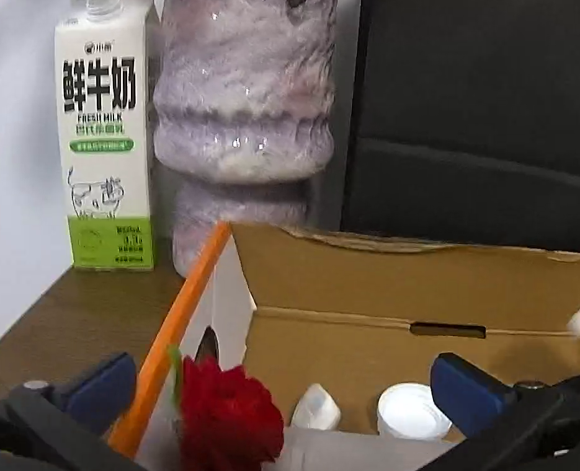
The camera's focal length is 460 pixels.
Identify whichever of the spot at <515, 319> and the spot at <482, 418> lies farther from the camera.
the spot at <515, 319>

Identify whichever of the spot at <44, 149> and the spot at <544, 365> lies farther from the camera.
the spot at <44, 149>

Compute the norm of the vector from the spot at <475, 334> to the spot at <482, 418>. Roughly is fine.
Best guess: 0.24 m.

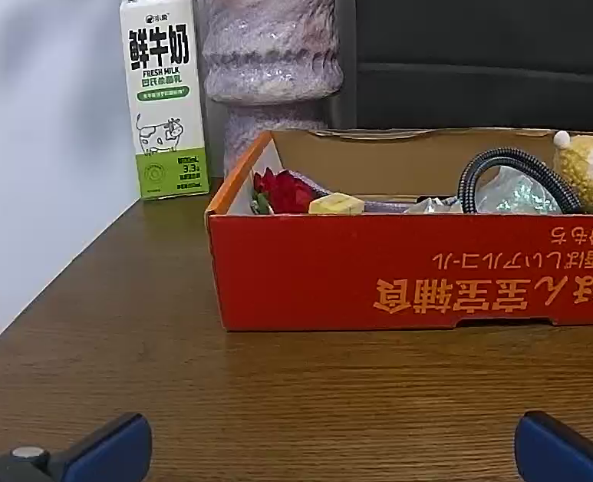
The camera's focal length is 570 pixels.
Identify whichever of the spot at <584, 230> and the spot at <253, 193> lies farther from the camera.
the spot at <253, 193>

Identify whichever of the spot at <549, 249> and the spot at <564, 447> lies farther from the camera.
the spot at <549, 249>

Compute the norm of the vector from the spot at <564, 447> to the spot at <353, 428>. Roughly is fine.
Best guess: 0.15 m.

